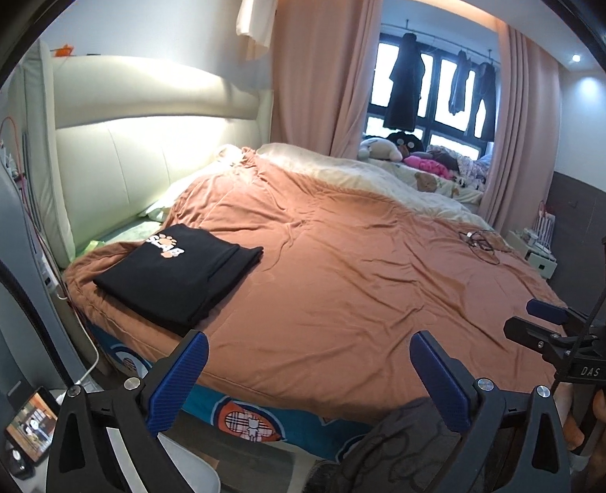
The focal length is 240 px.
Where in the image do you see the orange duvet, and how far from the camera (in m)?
(345, 283), 0.564 m

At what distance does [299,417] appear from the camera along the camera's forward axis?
1.060 feet

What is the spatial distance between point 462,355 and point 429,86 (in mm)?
2624

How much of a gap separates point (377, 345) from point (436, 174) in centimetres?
181.7

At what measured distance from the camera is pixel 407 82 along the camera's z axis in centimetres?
157.7

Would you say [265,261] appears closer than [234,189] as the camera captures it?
Yes

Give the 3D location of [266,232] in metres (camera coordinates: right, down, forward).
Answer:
(-0.117, -0.044, 0.760)

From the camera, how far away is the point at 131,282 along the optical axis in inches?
14.74

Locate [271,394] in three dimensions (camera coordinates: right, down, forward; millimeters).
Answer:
(-45, 203, 287)

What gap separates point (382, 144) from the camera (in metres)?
1.68

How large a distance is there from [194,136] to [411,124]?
180.4cm

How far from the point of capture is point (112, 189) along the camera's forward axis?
0.57 meters

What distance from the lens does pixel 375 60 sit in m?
1.31

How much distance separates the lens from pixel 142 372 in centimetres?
35.1

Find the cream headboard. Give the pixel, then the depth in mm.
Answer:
(148, 152), 695 mm

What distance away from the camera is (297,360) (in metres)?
0.33

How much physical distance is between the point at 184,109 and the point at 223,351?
1.04 m

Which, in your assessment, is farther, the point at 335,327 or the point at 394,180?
the point at 394,180

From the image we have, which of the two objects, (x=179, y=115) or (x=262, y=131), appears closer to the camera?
(x=179, y=115)
